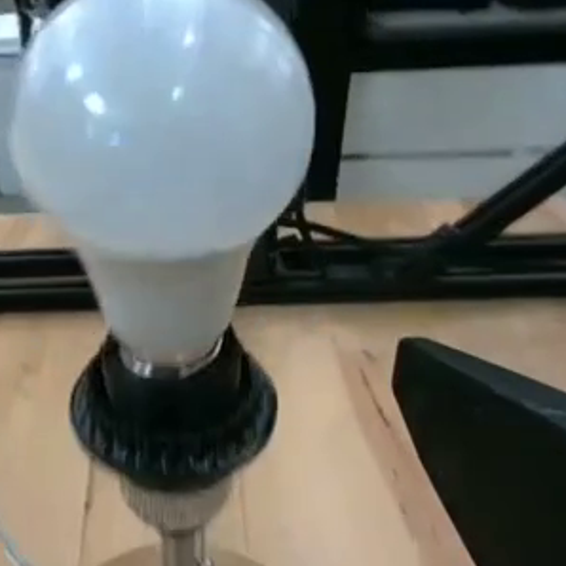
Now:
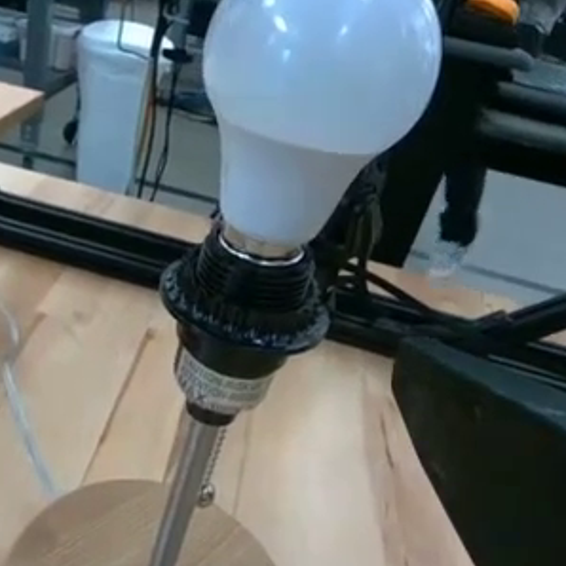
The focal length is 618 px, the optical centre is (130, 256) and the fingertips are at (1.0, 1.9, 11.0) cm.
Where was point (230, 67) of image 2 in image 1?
[54, 165]
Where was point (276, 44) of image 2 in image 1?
[97, 134]
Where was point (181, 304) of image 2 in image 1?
[98, 445]
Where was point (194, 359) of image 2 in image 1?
[139, 489]
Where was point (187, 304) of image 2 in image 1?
[105, 443]
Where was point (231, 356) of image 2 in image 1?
[176, 483]
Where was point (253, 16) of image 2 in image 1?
[59, 96]
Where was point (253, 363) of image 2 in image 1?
[203, 480]
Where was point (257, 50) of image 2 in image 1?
[76, 144]
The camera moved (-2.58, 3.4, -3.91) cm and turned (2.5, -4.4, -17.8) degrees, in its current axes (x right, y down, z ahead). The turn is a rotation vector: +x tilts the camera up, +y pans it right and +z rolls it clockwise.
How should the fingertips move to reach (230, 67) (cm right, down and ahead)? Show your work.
In image 1: (54, 165)
Lens distortion: small
With the camera's turn undone = (54, 165) rotated by (-2.5, 4.4, 17.8) degrees = (128, 181)
Parallax in y = 181 − 67 = 114 px
Pixels from centre = 181 − 256 = -75 px
Depth = (focal length × move down − pixels from centre × move ahead) / parallax = (618 × 3.4 − (-75) × (-3.91)) / 114 = (2101.2 − 293.25) / 114 = 1807.95 / 114 = 15.9 cm
Right of the camera = (x − centre x) × depth / focal length = (230 − 130) × 15.9 / 618 = 2.6 cm
Down from the camera = (y − centre y) × depth / focal length = (67 − 256) × 15.9 / 618 = -4.9 cm
From the fingertips = (right, down, depth) − fingertips = (2.6, -4.9, 15.9) − (1.0, 1.9, 11.0) = (1.6, -6.8, 4.9) cm
Between the fingers? no
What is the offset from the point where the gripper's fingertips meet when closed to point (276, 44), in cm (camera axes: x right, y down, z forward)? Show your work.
In image 1: (97, 134)
Lens distortion: small
With the camera's turn undone = (97, 134) rotated by (-2.5, 4.4, 17.8) degrees = (178, 164)
Parallax in y = 164 − 44 = 120 px
Pixels from centre = 164 − 256 = -92 px
Depth = (focal length × move down − pixels from centre × move ahead) / parallax = (618 × 3.4 − (-92) × (-3.91)) / 120 = (2101.2 − 359.72) / 120 = 1741.48 / 120 = 14.5 cm
Right of the camera = (x − centre x) × depth / focal length = (276 − 130) × 14.5 / 618 = 3.4 cm
Down from the camera = (y − centre y) × depth / focal length = (44 − 256) × 14.5 / 618 = -5.0 cm
From the fingertips = (right, down, depth) − fingertips = (3.4, -5.0, 14.5) − (1.0, 1.9, 11.0) = (2.4, -6.9, 3.5) cm
Between the fingers? no
